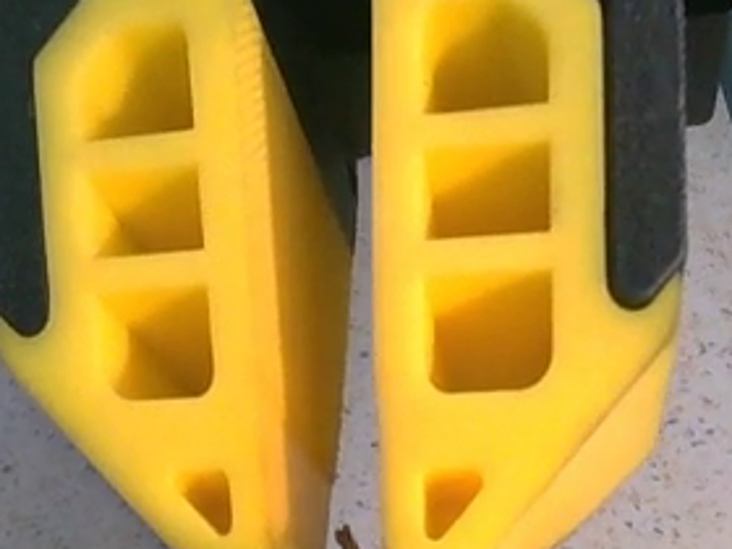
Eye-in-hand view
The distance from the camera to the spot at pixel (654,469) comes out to 32.1 centimeters.
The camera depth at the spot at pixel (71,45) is 9.4 centimeters.
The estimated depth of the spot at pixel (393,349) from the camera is 8.5 centimeters.
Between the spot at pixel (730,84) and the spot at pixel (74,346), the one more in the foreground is the spot at pixel (74,346).
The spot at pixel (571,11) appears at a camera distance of 8.6 centimeters.
